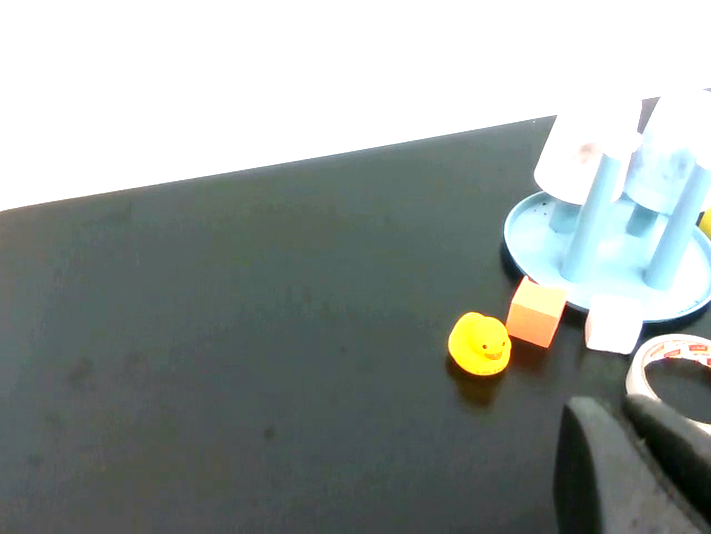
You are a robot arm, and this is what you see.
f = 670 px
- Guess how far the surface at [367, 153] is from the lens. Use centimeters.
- roughly 78.2 centimetres
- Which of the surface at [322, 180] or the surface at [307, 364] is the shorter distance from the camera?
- the surface at [307, 364]
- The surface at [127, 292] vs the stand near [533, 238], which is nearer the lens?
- the surface at [127, 292]
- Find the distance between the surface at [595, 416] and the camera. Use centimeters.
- roughly 10.4 centimetres
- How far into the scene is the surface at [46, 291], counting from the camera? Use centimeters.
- roughly 56.8 centimetres
